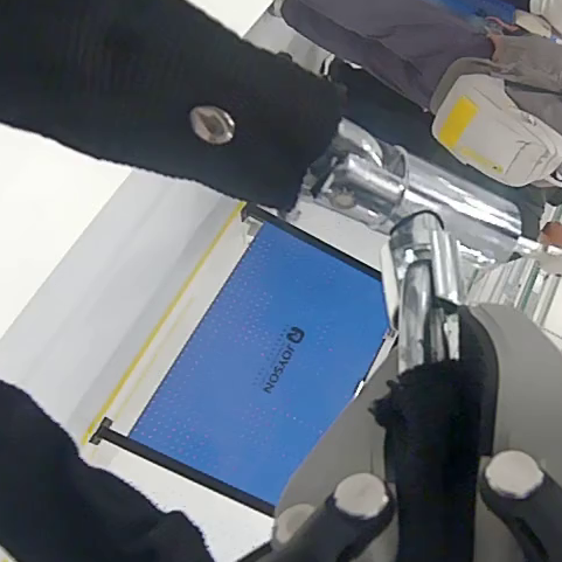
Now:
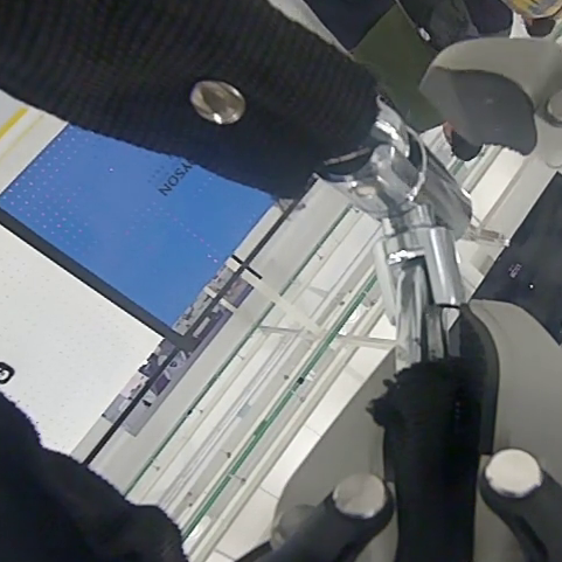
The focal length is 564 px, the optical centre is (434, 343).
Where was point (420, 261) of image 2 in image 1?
moved
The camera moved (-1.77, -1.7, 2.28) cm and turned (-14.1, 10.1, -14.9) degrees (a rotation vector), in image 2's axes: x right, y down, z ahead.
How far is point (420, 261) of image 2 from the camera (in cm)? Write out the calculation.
Match in image 1: it moved, so can't triangulate
Depth ≈ 11.6 cm
